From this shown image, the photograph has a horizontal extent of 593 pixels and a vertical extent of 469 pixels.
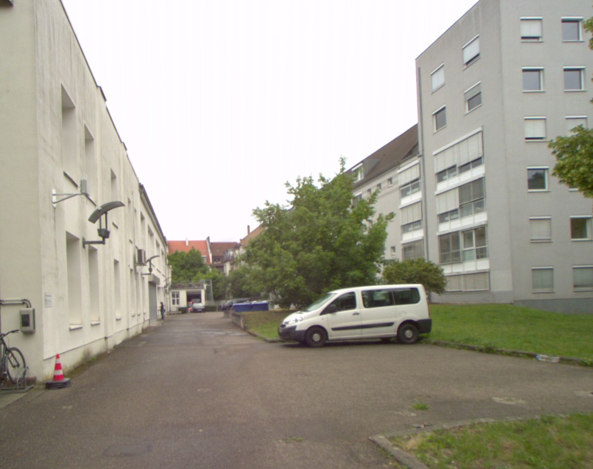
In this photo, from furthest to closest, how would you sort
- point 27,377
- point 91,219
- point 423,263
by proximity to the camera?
point 423,263, point 91,219, point 27,377

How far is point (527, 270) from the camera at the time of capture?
1061 inches

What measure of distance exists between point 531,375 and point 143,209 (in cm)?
2240

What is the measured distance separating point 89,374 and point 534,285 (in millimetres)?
26705

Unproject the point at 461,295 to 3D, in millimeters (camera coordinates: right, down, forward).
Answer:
(11184, 4550, 30283)

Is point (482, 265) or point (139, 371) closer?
point (139, 371)

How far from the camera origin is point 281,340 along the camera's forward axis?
12982 millimetres

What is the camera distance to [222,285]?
6832cm

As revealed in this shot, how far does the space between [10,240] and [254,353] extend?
7.71m

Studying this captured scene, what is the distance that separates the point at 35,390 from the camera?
625cm

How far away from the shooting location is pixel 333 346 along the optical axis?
543 inches

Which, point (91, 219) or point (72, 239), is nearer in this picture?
point (72, 239)

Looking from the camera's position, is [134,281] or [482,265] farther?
[482,265]

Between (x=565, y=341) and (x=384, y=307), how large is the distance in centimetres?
540

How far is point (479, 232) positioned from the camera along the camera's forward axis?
102 ft

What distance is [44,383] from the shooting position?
20.7 ft

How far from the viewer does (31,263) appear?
21.8 ft

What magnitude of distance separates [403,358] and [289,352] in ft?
11.3

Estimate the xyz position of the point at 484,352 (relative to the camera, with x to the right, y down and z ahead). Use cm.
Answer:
(463, 308, 1079)

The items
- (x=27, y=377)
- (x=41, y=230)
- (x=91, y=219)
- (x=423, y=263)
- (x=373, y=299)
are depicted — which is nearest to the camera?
(x=27, y=377)

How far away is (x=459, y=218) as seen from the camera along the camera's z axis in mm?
31389

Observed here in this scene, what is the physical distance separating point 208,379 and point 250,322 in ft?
45.0

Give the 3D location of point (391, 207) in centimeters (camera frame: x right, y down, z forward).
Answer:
(795, -213, 3845)
